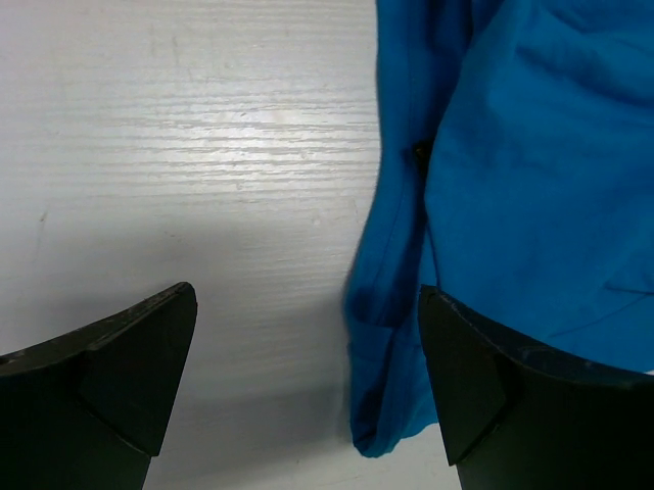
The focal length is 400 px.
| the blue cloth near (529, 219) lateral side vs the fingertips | Right |
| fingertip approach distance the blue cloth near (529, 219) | 5.3 cm |
